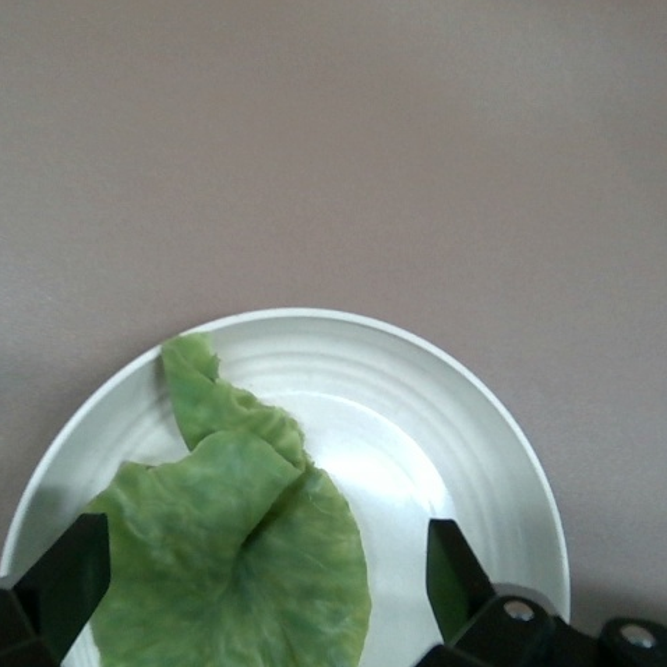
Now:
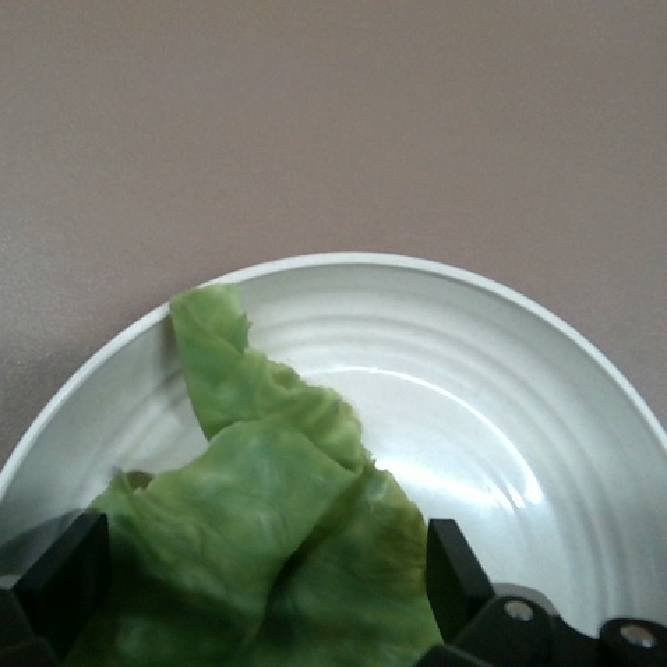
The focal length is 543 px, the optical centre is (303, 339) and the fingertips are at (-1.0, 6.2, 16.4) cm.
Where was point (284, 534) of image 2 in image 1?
[248, 514]
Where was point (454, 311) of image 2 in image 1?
[377, 350]
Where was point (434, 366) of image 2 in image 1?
[363, 390]
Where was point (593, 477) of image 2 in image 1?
[483, 478]
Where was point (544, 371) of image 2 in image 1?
[446, 397]
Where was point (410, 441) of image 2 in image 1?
[343, 447]
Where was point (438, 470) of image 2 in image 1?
[365, 470]
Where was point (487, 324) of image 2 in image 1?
[403, 360]
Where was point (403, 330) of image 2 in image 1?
[339, 363]
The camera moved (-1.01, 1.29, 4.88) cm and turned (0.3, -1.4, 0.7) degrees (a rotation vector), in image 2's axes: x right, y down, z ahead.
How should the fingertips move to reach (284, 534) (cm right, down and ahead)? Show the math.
In image 1: (248, 514)
Lens distortion: small, but the shift is too small to rely on once the turn is undone
Depth: about 13.2 cm
Right of the camera = (x - centre x) * depth / focal length = (284 - 303) * 13.2 / 543 = -0.5 cm
Down from the camera = (y - centre y) * depth / focal length = (534 - 339) * 13.2 / 543 = 4.7 cm
From the fingertips = (right, down, depth) - fingertips = (-0.5, 4.7, 13.2) - (-1.0, 6.2, 16.4) = (0.5, -1.5, -3.2) cm
Between the fingers? maybe
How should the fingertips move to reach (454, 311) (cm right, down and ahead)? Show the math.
In image 1: (377, 350)
Lens distortion: small
With the camera's turn undone = (377, 350) rotated by (-0.3, 1.4, -0.7) degrees = (391, 352)
Shift in x = 391 - 454 = -63 px
Pixels from centre = 391 - 303 = 88 px
Depth = (focal length * move right - pixels from centre * move ahead) / shift = (543 * (-1.01) - 88 * 4.88) / (-63) = (-548.43 - 429.44) / (-63) = -977.87 / (-63) = 15.5 cm
Right of the camera = (x - centre x) * depth / focal length = (454 - 303) * 15.5 / 543 = 4.3 cm
Down from the camera = (y - centre y) * depth / focal length = (311 - 339) * 15.5 / 543 = -0.8 cm
From the fingertips = (right, down, depth) - fingertips = (4.3, -0.8, 15.5) - (-1.0, 6.2, 16.4) = (5.3, -7.0, -0.9) cm
Between the fingers? no
